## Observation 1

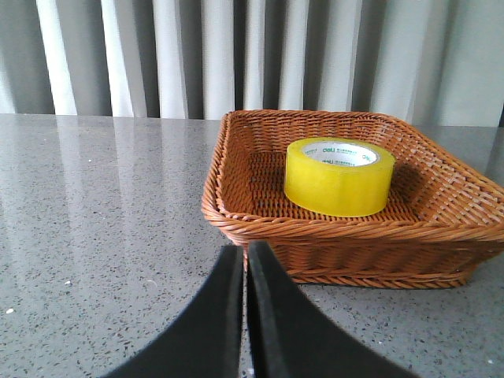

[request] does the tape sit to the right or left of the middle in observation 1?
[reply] right
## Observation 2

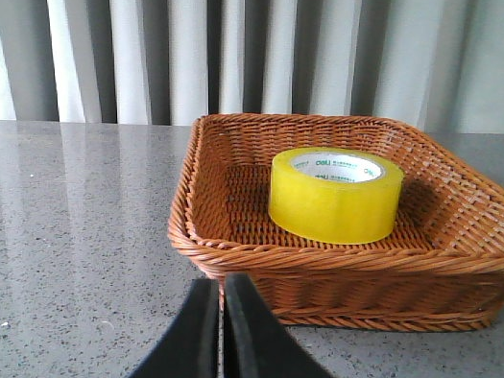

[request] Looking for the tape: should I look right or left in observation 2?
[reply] right
